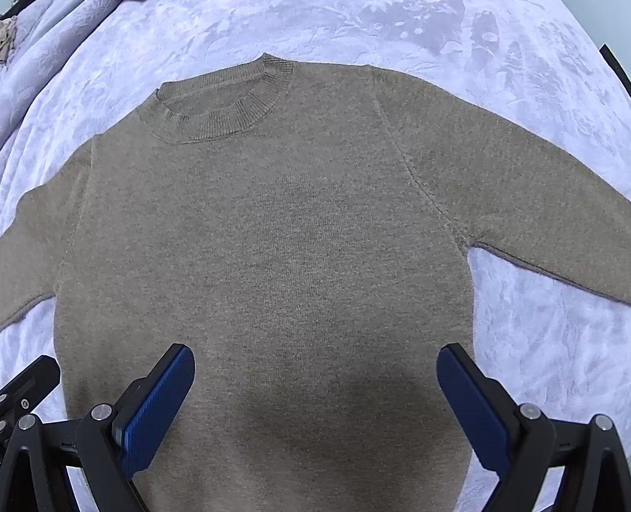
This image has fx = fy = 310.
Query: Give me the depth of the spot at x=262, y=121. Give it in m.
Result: 0.265 m, roughly.
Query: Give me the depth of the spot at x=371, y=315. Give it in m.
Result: 0.223 m, roughly.
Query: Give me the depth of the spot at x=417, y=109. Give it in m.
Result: 0.254 m, roughly.
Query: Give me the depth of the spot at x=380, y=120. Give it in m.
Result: 0.254 m, roughly.
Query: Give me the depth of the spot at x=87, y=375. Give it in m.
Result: 0.228 m, roughly.
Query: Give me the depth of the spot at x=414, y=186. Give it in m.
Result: 0.242 m, roughly.
